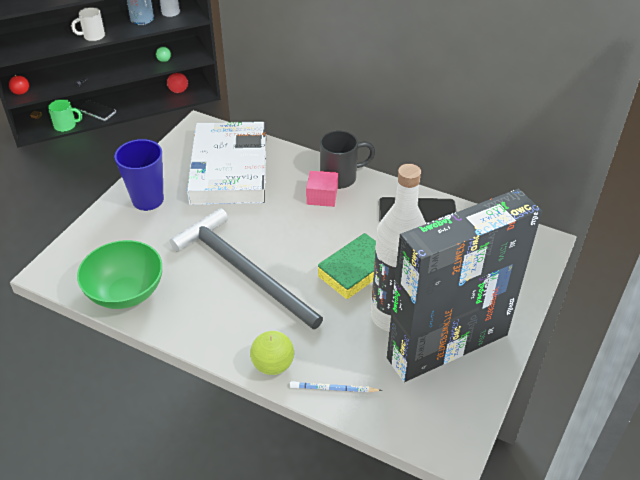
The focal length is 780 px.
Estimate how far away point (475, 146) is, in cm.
155.6
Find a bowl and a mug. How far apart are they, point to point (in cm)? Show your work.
Bowl: at (120, 274), depth ~ 131.8 cm
Mug: at (342, 160), depth ~ 143.2 cm
Gap in the image plane ~ 42.8 cm
Depth gap = 143.2 - 131.8 = 11.4 cm
Distance = sqrt(gap in the image plane**2 + depth gap**2) = sqrt(42.8**2 + 11.4**2) = 44.3 cm
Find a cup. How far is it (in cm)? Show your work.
Location: (143, 178)
Edges: (138, 140), (140, 209)
Size in the image = sqrt((140 - 138)**2 + (209 - 140)**2) = 69 px
Physical size ~ 12.5 cm
Depth = focal length * physical size / size in the image = 780 * 12.5 / 69 = 141.3 cm
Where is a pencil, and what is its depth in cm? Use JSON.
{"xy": [333, 387], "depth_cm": 115.7}
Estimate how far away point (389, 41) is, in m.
1.493
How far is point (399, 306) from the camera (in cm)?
109.2
